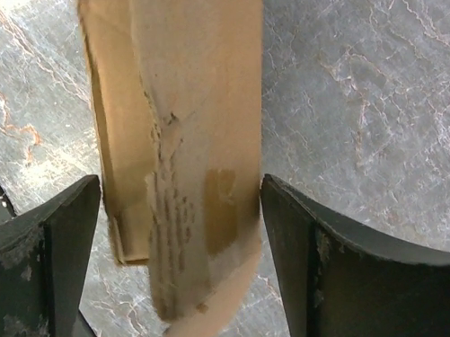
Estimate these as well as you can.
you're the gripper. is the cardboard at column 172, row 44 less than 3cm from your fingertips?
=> nope
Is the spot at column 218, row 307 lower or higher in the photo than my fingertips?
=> lower
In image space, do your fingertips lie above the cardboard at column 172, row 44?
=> nope
